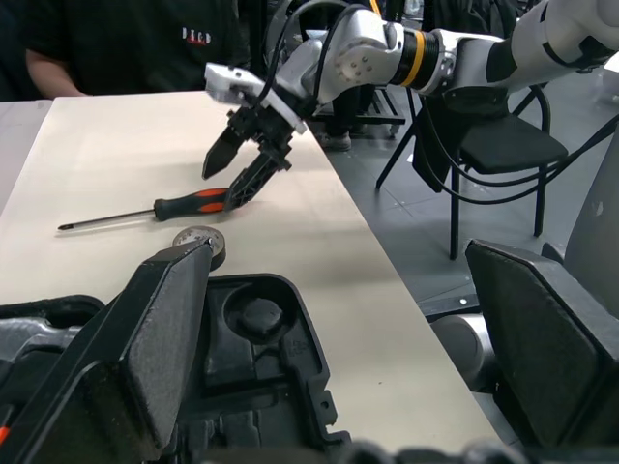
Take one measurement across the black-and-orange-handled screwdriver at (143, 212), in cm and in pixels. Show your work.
Real size ~ 16.7 cm
Endpoints: (58, 228), (224, 198)
Apparent size = sqrt((224 - 58)**2 + (228 - 198)**2) = 169 px
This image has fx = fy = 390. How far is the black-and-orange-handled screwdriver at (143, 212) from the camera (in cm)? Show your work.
Distance = focal length * real size / apparent size = 390 * 16.7 / 169 = 38.5 cm
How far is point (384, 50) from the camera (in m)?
0.355
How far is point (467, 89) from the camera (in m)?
0.382
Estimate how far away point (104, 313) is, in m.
0.066
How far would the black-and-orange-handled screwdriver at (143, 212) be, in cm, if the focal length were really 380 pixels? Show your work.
Distance = focal length * real size / apparent size = 380 * 16.7 / 169 = 37.6 cm
